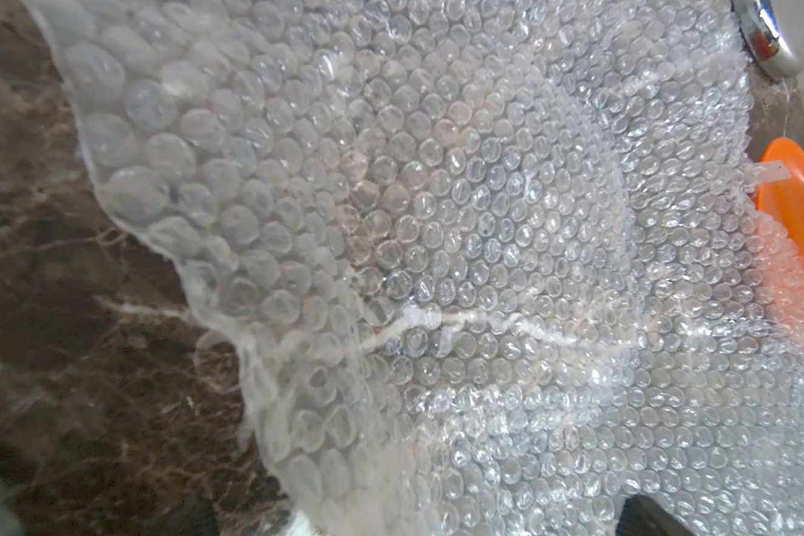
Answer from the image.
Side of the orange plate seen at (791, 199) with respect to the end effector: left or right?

Right!

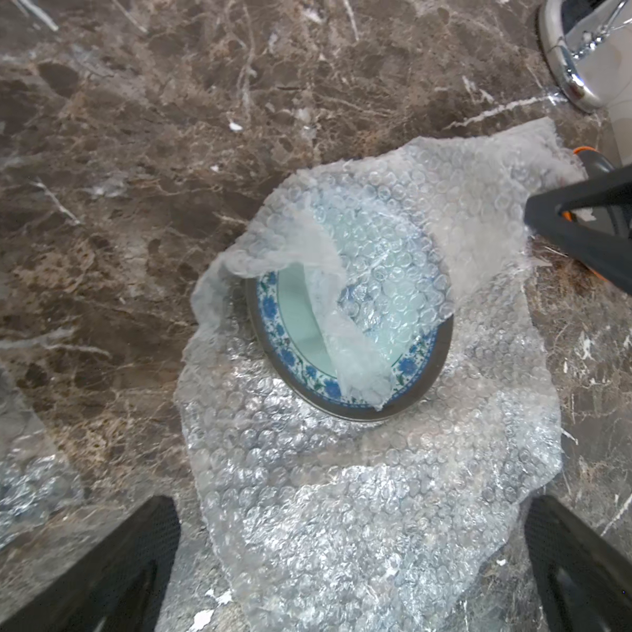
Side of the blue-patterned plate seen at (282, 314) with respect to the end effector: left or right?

Left!

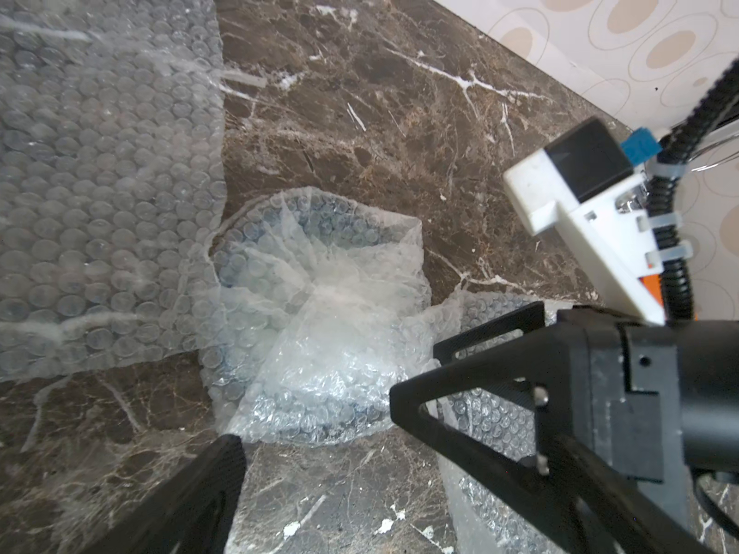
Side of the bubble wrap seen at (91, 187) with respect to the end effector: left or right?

Left!

